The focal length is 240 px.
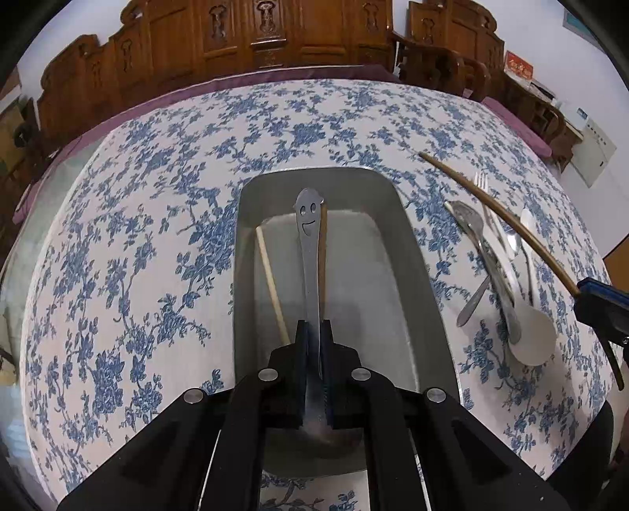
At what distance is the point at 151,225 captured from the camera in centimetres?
22.6

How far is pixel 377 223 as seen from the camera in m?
0.23

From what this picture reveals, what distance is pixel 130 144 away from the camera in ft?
1.07

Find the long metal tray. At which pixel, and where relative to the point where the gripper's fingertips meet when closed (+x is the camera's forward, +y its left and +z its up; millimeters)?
(354, 275), offset (69, -34, 28)

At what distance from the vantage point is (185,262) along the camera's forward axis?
0.20 m

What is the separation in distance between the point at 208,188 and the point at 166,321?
157 mm

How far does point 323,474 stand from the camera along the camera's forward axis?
0.12 meters

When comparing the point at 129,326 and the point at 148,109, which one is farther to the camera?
the point at 148,109

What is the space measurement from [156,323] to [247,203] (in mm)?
131

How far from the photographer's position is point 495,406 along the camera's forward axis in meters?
0.14

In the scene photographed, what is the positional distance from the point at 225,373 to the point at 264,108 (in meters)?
0.41

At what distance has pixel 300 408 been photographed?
0.226 feet

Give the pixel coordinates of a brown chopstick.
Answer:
(323,252)

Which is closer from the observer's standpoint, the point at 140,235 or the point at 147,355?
the point at 147,355

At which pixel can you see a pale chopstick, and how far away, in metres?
[271,283], 0.195 metres

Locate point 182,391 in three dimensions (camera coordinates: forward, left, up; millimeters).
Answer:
(150, 103, -97)

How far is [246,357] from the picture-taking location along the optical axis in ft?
0.46

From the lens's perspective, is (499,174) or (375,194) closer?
(375,194)

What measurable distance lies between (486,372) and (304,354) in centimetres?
17.7

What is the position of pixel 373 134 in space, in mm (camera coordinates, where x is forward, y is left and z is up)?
(313, -88, 198)

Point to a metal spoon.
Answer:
(309, 236)
